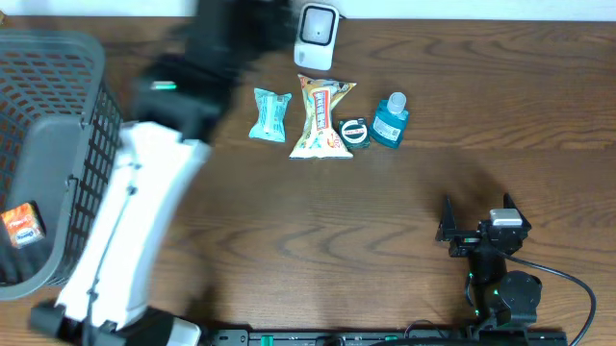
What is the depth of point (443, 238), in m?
0.726
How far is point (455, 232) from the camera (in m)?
0.702
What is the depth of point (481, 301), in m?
0.671
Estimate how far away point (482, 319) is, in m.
0.684
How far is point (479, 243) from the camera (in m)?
0.693
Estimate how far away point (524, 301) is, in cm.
58.8
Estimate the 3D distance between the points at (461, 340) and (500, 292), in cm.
15.1
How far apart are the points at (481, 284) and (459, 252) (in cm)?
6.5
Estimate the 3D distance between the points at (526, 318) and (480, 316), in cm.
9.9
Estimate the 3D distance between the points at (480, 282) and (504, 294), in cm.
9.0
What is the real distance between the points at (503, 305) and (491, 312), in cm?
6.2
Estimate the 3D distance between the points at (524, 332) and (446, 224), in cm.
19.2
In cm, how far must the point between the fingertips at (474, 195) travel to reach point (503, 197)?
4.8
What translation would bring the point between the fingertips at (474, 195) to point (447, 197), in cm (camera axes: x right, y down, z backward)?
-5.1, 0.3, 0.8
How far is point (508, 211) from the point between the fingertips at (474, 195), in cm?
6.2
